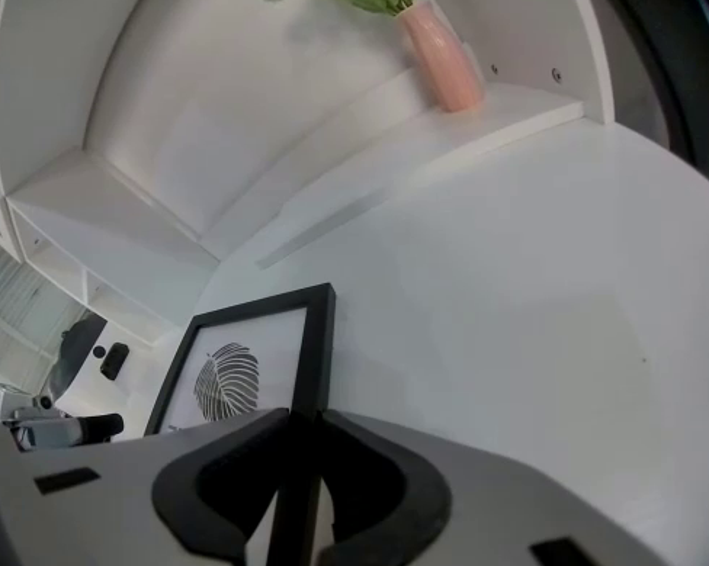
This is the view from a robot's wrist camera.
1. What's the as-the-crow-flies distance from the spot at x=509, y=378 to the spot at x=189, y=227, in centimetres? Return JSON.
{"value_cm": 66.1}
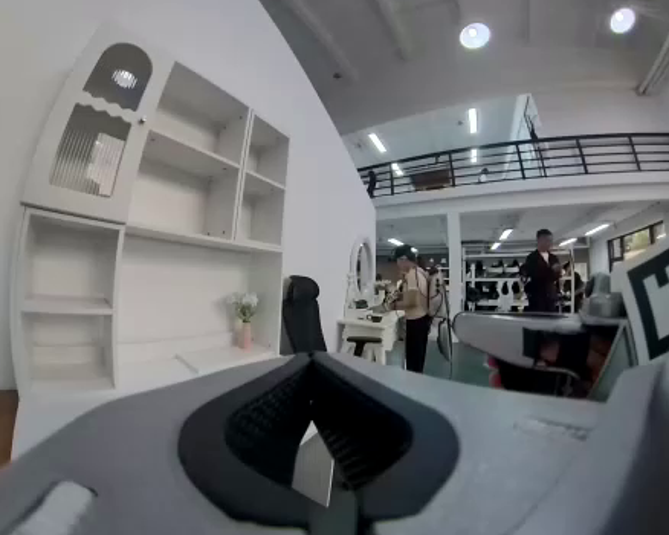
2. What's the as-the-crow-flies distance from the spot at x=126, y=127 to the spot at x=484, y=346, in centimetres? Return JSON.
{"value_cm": 92.4}
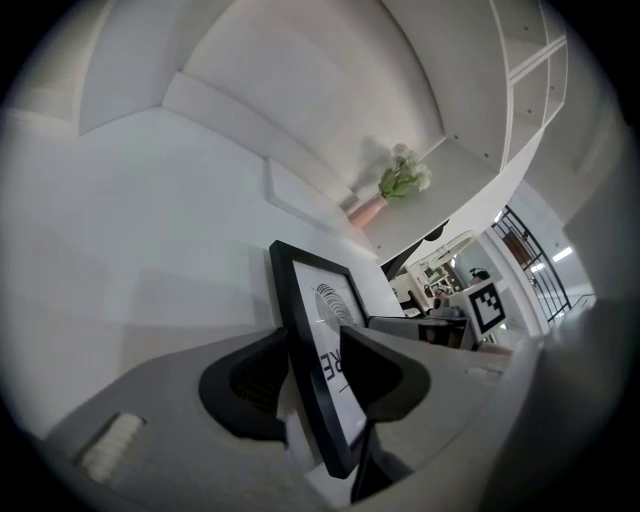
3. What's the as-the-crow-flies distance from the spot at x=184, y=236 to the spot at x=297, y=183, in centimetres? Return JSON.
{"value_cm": 29.7}
